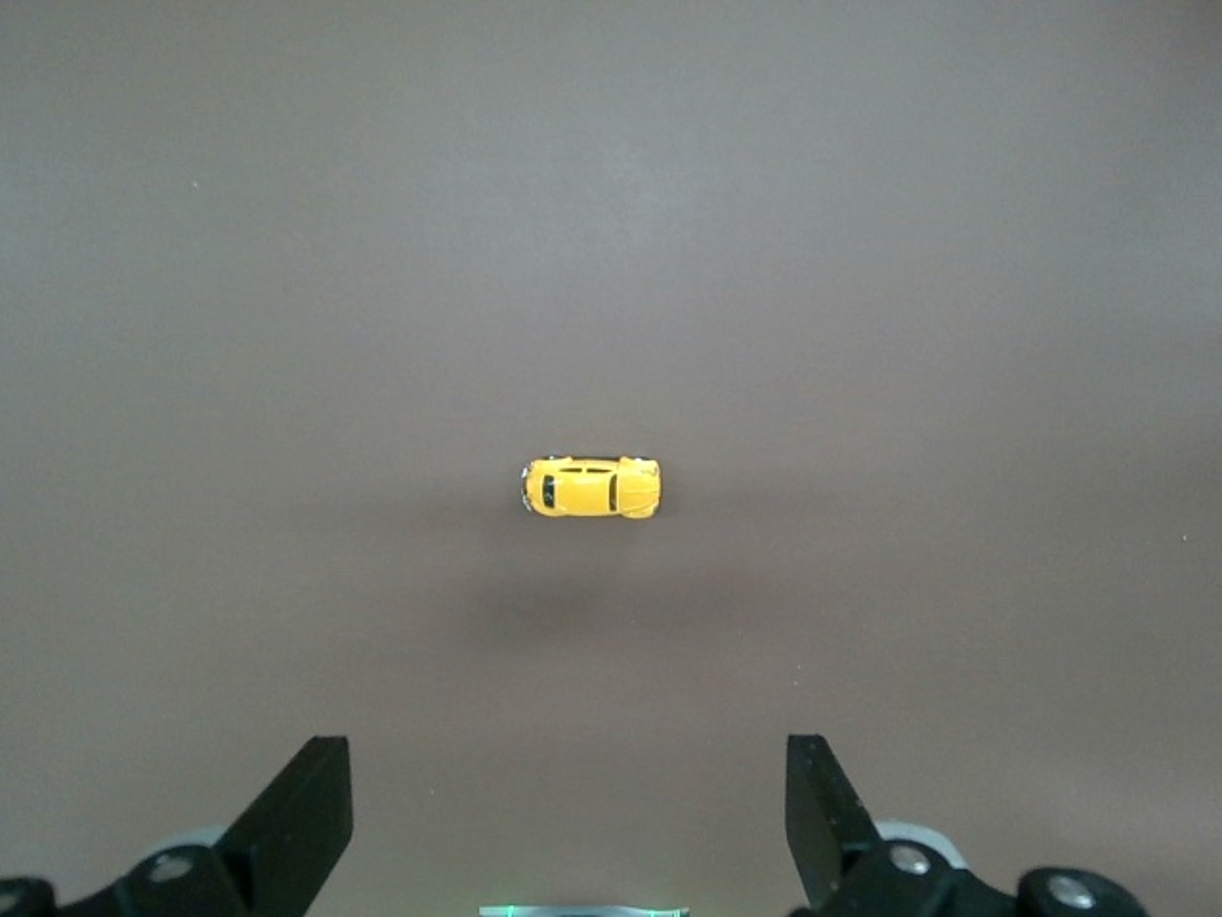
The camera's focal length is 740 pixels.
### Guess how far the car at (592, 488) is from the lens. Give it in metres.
0.569

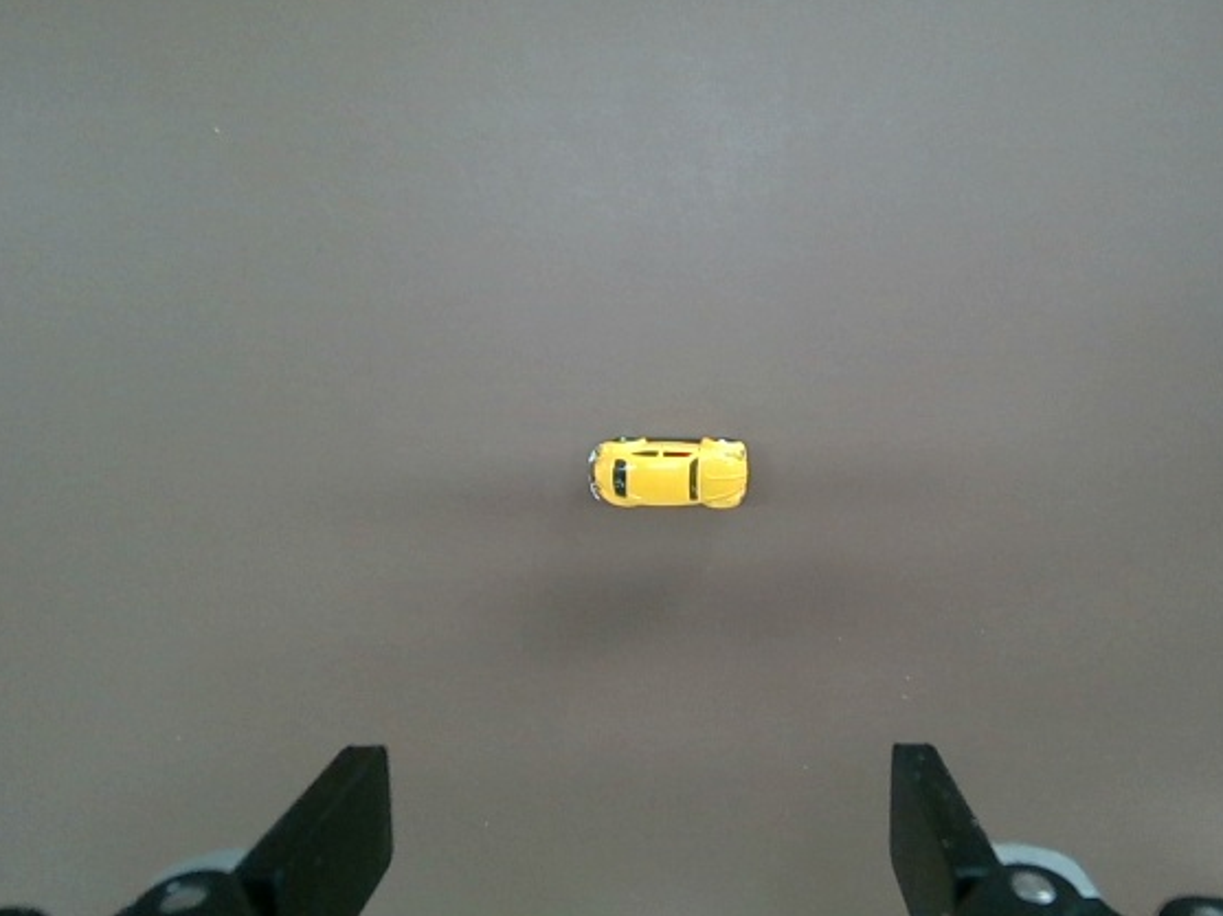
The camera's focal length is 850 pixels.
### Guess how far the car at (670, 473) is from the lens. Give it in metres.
0.572

